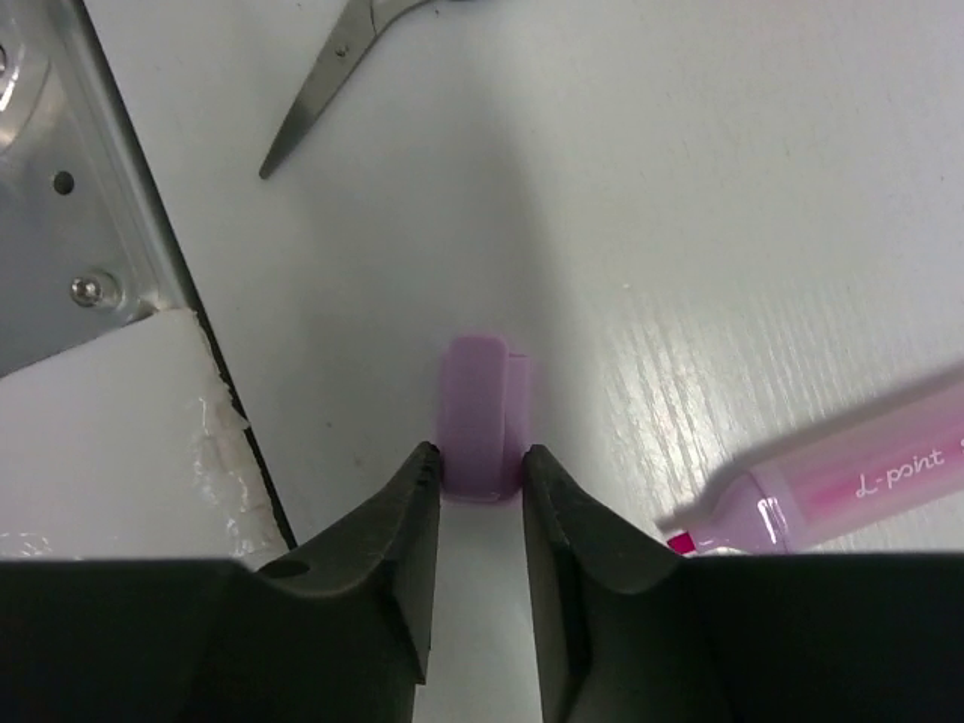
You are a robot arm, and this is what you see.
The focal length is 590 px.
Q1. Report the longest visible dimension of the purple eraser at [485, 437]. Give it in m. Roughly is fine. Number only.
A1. 0.04

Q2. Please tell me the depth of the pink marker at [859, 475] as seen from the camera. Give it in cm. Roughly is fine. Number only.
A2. 14

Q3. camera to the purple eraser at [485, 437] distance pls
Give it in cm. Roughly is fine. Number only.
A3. 14

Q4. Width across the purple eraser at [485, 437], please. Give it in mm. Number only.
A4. 24

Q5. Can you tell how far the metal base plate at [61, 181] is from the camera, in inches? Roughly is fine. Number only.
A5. 6

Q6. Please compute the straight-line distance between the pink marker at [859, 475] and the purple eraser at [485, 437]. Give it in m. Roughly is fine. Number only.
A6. 0.09

